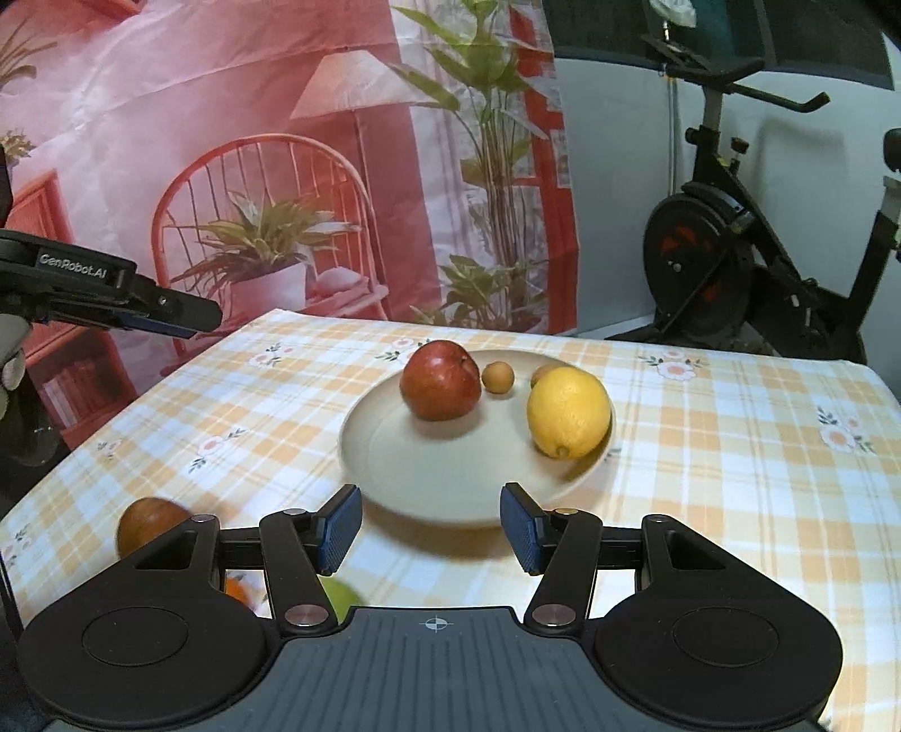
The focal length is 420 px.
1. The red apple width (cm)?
approx. 6.0 cm
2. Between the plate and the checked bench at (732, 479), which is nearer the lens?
the checked bench
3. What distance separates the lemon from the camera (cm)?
approx. 25.2 cm
